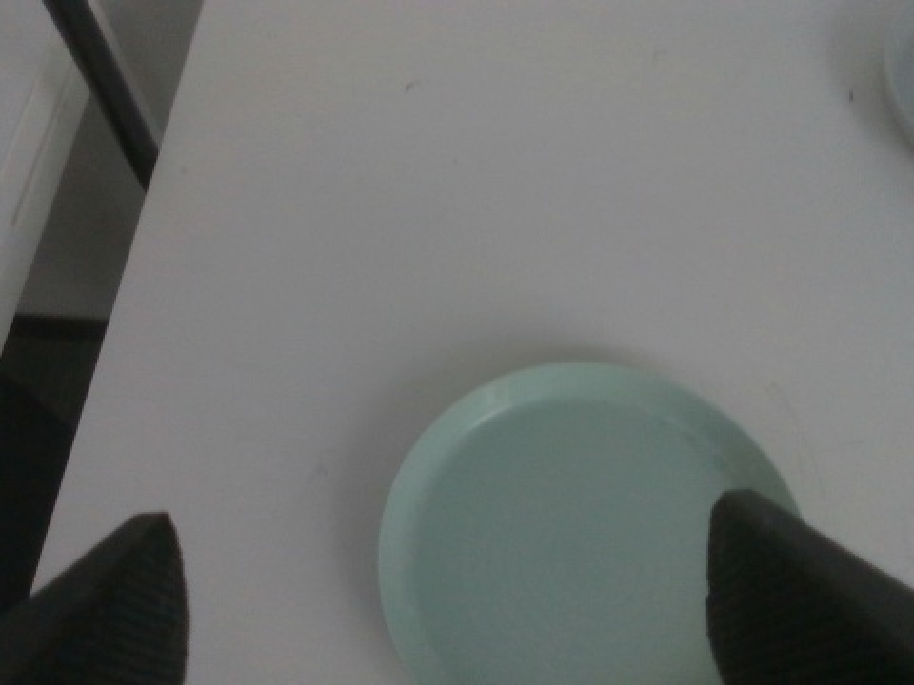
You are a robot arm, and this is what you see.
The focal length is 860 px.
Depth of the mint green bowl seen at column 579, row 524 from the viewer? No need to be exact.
38 cm
